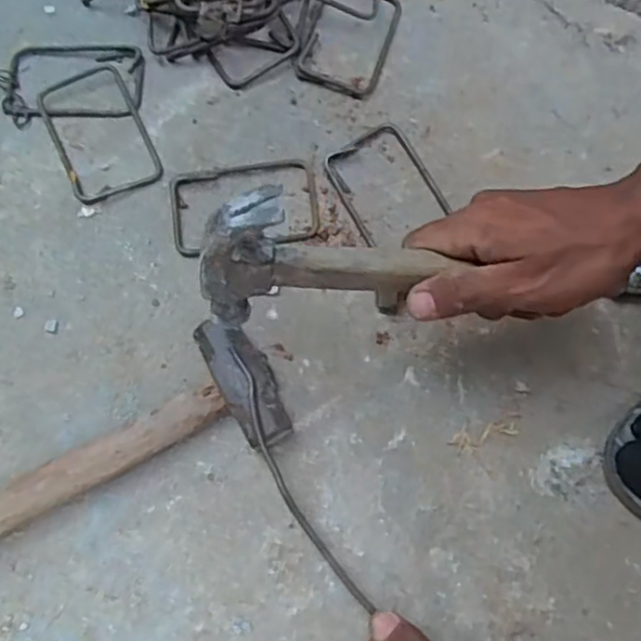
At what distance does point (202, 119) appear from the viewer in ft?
1.820

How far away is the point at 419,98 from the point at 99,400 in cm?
35.5

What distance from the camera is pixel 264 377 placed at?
0.464 meters

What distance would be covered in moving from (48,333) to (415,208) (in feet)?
0.984

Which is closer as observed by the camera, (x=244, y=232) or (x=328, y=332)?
(x=244, y=232)

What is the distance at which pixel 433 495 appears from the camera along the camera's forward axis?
0.465 meters

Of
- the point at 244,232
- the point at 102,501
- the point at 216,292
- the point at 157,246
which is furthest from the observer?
the point at 157,246

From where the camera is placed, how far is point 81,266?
520 mm

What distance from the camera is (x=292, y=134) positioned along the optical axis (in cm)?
56.2

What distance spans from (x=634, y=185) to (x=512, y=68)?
256 mm

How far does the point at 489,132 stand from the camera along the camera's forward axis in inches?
21.86

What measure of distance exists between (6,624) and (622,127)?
1.956ft

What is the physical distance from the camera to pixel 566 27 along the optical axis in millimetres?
586

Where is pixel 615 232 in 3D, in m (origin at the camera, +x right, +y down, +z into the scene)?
(0.150, -0.045, 0.342)

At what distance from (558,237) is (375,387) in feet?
0.622

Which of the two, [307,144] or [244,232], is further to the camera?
[307,144]

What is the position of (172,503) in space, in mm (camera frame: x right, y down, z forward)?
(-103, 127, 467)

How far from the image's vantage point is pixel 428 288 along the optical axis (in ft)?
1.243

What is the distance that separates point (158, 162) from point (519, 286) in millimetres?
319

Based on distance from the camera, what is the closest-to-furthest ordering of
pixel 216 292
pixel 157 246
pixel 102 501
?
pixel 216 292
pixel 102 501
pixel 157 246

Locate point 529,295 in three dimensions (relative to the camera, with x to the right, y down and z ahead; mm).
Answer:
(111, -13, 357)

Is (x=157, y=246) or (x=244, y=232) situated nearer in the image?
(x=244, y=232)

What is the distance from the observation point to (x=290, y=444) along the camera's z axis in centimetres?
47.9
